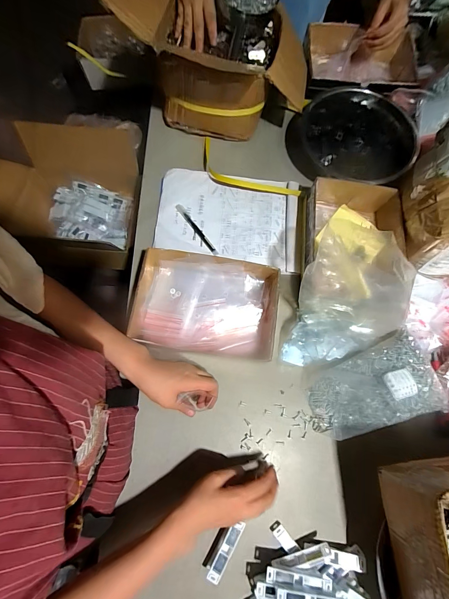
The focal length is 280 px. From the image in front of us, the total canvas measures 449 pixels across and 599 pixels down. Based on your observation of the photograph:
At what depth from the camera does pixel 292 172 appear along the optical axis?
675 mm

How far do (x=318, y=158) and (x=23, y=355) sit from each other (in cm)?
62.1

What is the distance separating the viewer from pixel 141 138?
983mm

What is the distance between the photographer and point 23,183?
83.2 centimetres

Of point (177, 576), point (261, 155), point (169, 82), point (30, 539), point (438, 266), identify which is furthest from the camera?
point (261, 155)

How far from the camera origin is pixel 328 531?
0.455m

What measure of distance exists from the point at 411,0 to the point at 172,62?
2.388 feet

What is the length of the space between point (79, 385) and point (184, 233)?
391 millimetres

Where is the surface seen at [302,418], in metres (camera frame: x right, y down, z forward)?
(0.143, 0.220, 0.508)

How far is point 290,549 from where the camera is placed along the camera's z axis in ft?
1.422

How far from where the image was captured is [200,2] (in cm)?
57.9

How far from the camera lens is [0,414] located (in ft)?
0.654

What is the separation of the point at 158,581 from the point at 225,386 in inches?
13.65

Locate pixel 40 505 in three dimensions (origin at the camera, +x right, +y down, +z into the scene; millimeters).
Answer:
(-144, 161, 206)

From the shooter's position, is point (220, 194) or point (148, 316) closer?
point (148, 316)

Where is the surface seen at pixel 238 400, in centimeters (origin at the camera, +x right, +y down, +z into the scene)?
(2.6, 19.0, 51.4)

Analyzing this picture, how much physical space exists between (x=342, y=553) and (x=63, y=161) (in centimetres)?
107.9

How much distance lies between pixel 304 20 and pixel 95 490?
1170mm

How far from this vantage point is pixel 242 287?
544 millimetres

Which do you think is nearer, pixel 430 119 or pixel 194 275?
pixel 194 275

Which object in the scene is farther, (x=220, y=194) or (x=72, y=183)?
(x=72, y=183)

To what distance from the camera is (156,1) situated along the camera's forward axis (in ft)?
1.774

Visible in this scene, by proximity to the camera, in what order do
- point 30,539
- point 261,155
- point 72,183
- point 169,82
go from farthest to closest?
1. point 72,183
2. point 261,155
3. point 169,82
4. point 30,539
